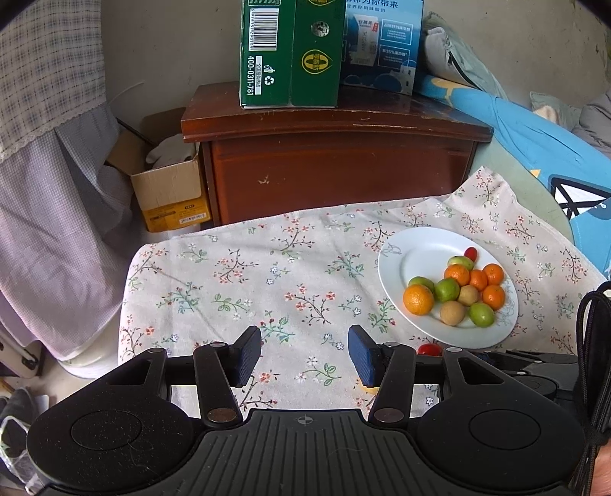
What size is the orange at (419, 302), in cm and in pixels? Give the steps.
True size ≈ 3.4 cm
Edge pixels: (411, 285), (426, 314)
Size in pixels = √((426 − 411)² + (314 − 285)²) = 33 px
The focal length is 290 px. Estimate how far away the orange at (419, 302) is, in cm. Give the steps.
Distance = focal length × true size ÷ size in pixels = 290 × 3.4 ÷ 33 = 29.9 cm
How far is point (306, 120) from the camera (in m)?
0.306
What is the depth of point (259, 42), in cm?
23.5
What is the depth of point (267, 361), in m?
0.257
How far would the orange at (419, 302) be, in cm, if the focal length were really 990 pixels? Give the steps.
Distance = focal length × true size ÷ size in pixels = 990 × 3.4 ÷ 33 = 102.0 cm
